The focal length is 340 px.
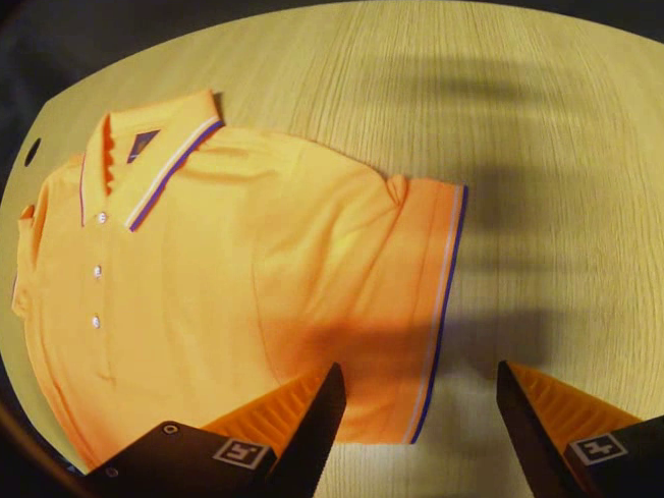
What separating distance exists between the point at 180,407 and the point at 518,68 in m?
0.333

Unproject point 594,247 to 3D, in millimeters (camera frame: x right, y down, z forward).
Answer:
(130, 1, 126)

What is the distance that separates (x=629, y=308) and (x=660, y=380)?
0.186 feet

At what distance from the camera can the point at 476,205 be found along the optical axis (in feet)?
0.503

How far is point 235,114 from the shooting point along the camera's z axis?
0.694 ft

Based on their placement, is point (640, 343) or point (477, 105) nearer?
point (640, 343)

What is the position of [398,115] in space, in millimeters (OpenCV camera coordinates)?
(36, -89, 175)

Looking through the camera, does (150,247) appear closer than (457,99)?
No

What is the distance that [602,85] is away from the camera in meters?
0.143

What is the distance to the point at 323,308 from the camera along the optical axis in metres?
0.162

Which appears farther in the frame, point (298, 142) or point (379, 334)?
point (298, 142)

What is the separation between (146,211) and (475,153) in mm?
225

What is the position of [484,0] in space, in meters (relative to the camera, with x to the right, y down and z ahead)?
(0.122, -0.266, 0.196)

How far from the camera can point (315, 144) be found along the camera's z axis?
0.181 metres

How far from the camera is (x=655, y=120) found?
4.93 inches

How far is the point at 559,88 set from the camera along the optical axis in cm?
15.1

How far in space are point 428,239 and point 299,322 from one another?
8.0cm

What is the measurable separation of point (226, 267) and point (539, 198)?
174 mm

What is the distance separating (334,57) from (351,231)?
15.2cm

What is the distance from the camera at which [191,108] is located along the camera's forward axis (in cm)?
21.3

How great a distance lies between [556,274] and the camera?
0.130m
